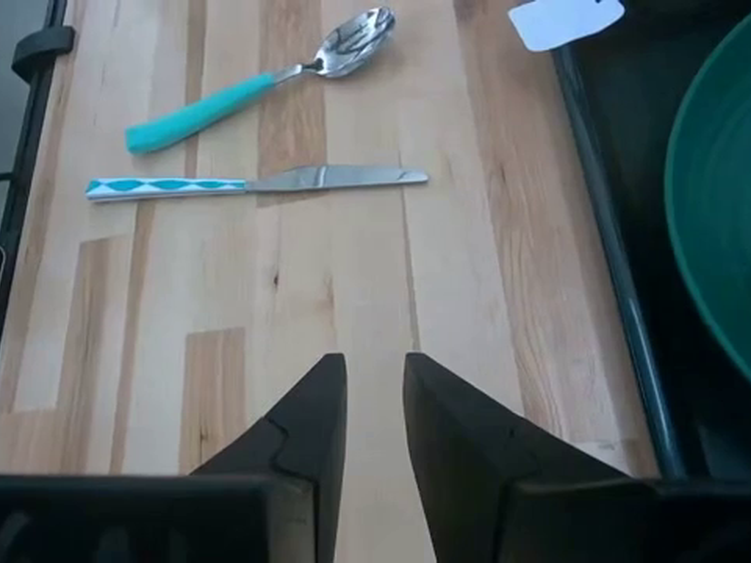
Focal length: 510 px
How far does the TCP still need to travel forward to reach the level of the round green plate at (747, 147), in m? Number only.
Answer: 0.141
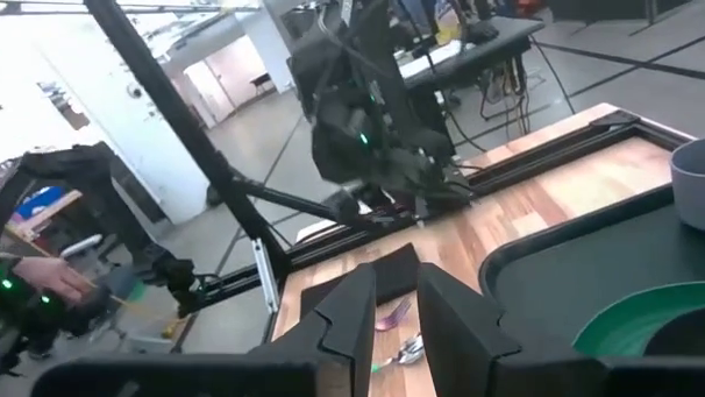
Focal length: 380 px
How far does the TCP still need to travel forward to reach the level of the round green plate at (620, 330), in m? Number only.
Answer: 0.215
